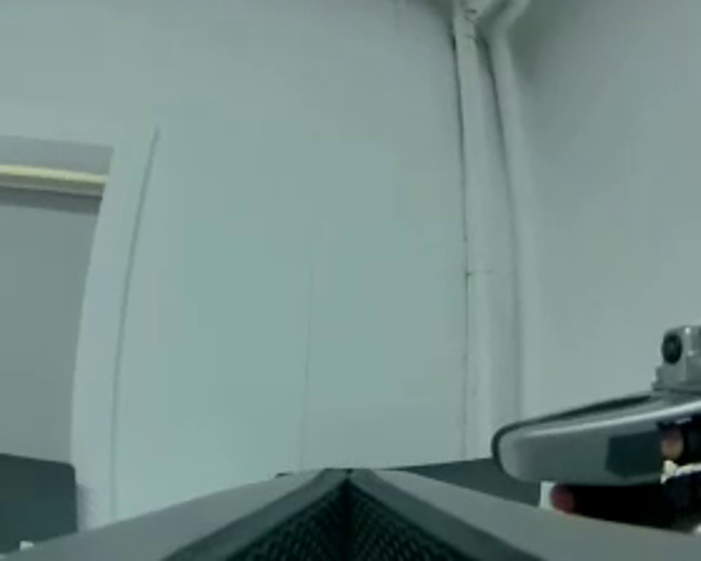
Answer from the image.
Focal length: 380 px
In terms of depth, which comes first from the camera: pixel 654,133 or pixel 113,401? pixel 113,401
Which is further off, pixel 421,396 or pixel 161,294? pixel 421,396
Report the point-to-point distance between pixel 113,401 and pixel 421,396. around 33.4 in
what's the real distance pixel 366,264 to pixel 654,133 around 39.5 in
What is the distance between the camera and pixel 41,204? around 36.7 in
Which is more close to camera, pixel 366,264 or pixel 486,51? pixel 366,264
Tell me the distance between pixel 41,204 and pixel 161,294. around 20.7 in
